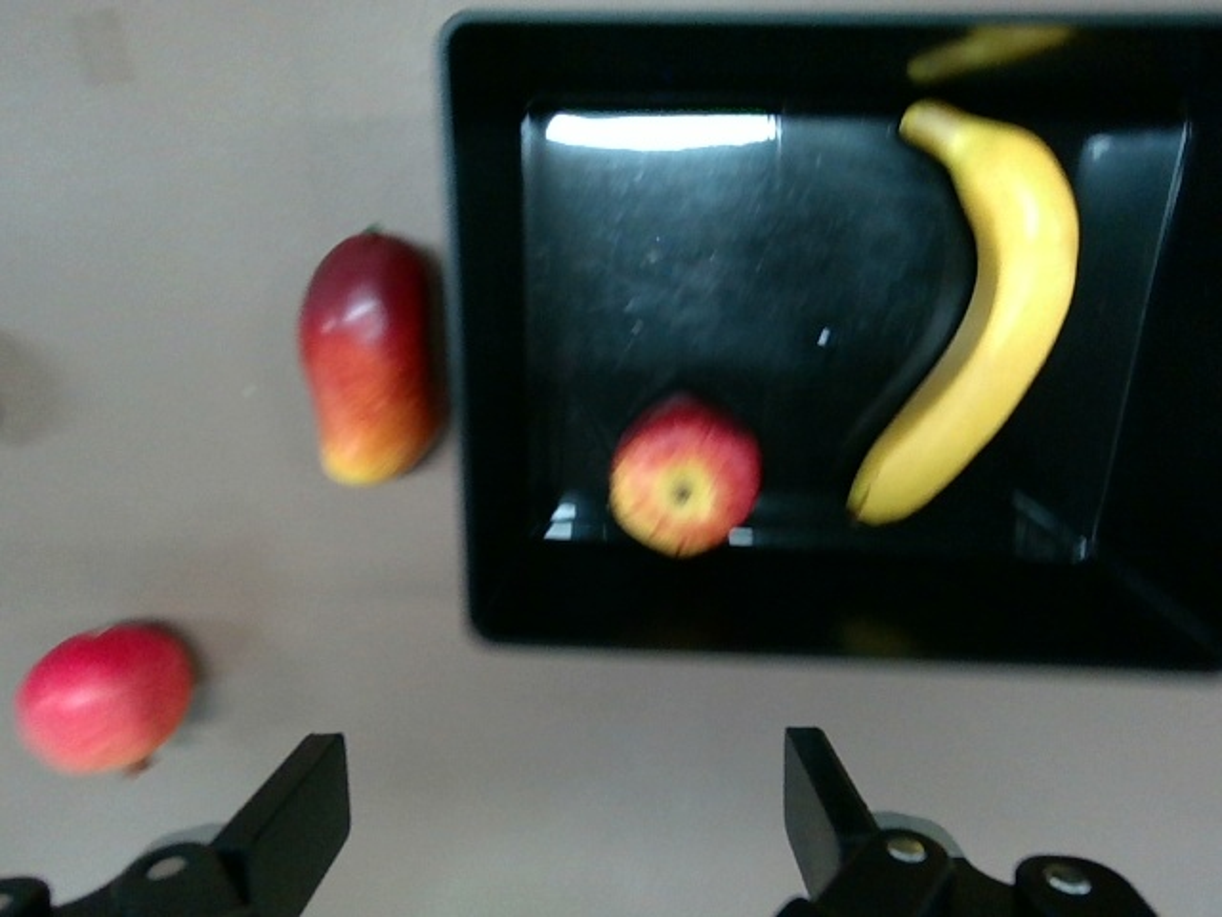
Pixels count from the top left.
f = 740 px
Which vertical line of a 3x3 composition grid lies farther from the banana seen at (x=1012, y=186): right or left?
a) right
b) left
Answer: b
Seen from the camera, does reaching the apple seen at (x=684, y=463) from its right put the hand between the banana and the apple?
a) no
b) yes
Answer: b
